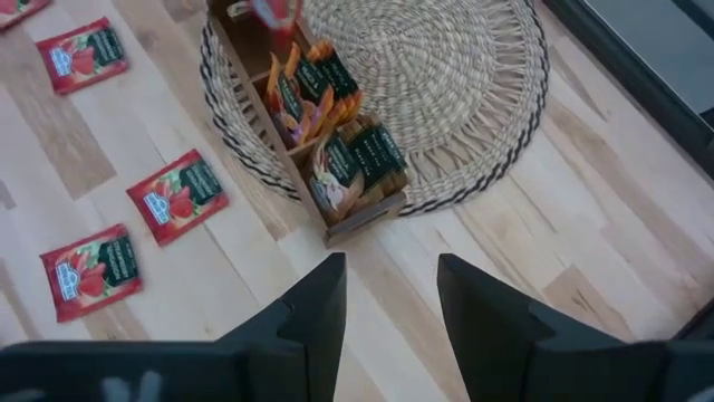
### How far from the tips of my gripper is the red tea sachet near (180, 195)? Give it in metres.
0.295

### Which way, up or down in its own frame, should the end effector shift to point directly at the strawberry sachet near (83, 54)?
up

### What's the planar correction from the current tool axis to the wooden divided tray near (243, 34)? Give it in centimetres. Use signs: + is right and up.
(-12.5, 8.8)

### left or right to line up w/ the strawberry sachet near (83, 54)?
left

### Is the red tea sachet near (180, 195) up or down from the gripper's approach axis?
down

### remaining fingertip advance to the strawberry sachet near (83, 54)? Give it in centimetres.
30.4

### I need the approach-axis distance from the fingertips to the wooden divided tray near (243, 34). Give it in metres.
0.296

